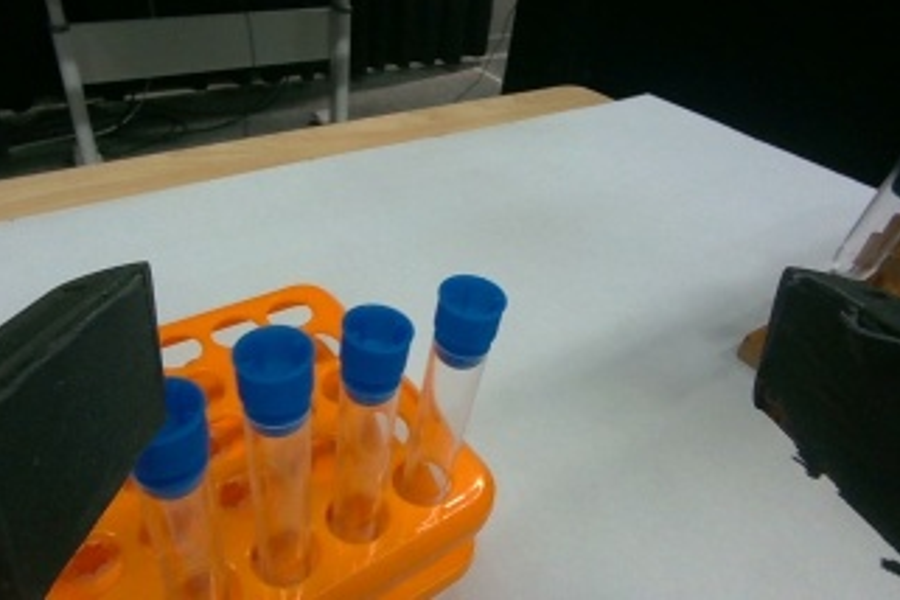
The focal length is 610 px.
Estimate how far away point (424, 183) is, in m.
0.445
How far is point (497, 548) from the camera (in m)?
0.219
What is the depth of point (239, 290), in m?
0.327
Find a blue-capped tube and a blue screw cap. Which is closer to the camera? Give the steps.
Blue-capped tube: pixel (472, 301), depth ≈ 14.4 cm
Blue screw cap: pixel (276, 349), depth ≈ 12.3 cm
Compare the depths: 12.3 < 14.4
Closer: blue screw cap
